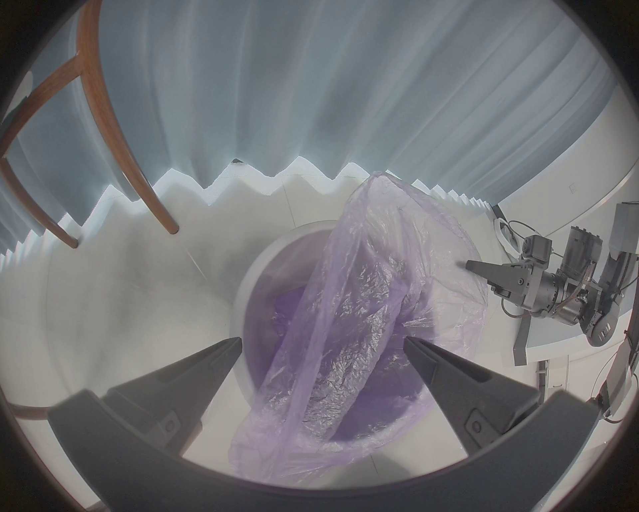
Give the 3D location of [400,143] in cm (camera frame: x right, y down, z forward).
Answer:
(26.7, -37.2, 47.2)

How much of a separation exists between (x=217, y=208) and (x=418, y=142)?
27.46 inches

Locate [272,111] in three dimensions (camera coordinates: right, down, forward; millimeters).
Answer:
(-98, -304, 288)

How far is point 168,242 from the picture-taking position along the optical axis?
325 millimetres

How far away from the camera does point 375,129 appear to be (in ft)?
1.533

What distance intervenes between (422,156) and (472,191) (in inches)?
28.90

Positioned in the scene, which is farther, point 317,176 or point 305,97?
point 317,176

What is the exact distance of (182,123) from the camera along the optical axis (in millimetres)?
225

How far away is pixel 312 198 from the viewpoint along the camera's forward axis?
0.520 m

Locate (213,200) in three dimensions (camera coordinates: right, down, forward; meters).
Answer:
(-0.283, -0.150, 0.405)

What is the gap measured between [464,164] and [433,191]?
0.788 ft

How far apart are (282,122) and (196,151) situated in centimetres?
19.7

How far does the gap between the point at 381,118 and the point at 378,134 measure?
0.058 metres

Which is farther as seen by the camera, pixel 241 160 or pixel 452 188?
pixel 452 188

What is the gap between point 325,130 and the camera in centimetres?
41.4

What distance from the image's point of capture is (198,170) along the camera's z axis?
0.327 metres

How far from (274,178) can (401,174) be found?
53.8cm

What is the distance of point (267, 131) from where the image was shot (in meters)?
0.333

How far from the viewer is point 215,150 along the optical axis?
1.073 feet

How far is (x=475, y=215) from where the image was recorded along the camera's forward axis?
104.2 cm

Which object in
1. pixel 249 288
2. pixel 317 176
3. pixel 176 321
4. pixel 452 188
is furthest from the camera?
pixel 452 188

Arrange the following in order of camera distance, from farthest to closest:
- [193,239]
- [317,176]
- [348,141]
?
[317,176], [348,141], [193,239]

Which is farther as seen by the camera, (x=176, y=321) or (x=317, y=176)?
(x=317, y=176)
